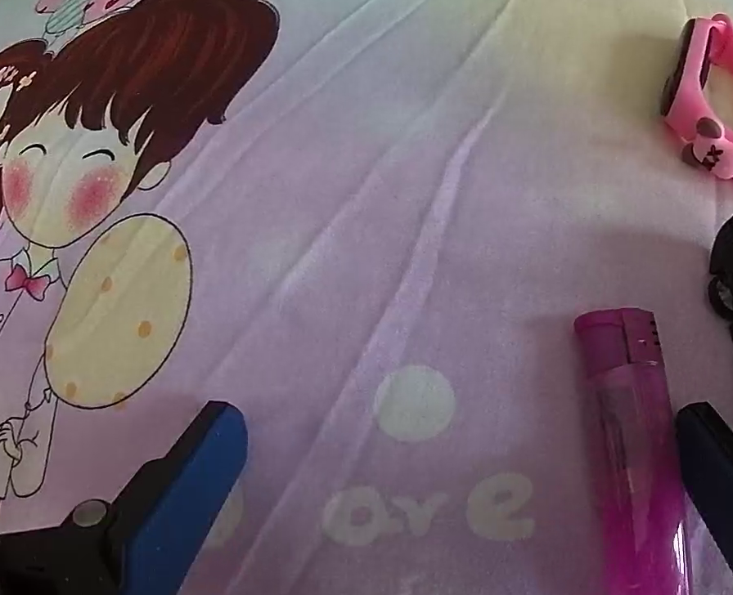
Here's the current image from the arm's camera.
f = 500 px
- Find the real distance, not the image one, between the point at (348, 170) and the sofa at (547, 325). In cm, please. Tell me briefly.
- I can't answer that: there isn't a sofa in the photo.
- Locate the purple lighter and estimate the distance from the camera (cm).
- (636, 476), 9.1 centimetres
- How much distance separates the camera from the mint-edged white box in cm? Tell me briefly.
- The camera can't see the mint-edged white box from here.
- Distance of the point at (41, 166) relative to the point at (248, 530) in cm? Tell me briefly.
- Going straight from the point at (248, 530) to the point at (41, 166) covers 17.0 centimetres.
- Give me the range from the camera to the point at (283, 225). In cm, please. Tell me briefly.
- The point at (283, 225) appears at a camera distance of 14.0 centimetres.
